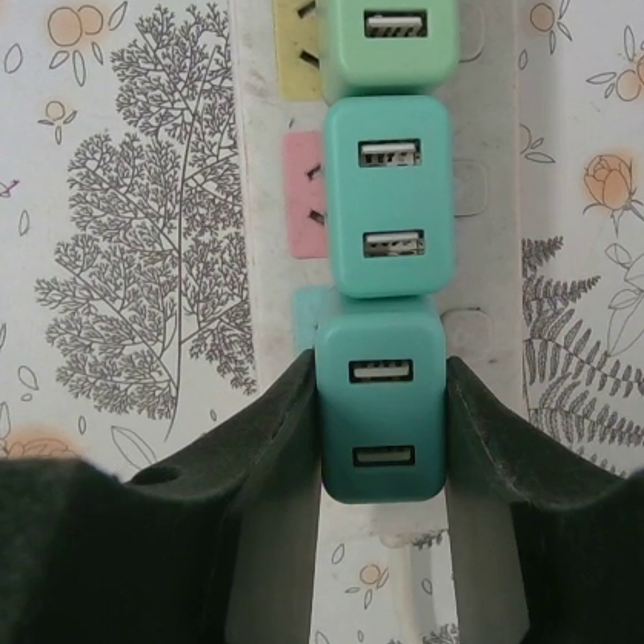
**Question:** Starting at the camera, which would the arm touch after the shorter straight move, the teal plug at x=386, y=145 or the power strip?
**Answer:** the teal plug

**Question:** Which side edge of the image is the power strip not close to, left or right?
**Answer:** left

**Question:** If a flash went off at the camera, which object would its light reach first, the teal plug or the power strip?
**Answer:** the teal plug

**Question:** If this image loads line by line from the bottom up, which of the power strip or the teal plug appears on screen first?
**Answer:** the power strip

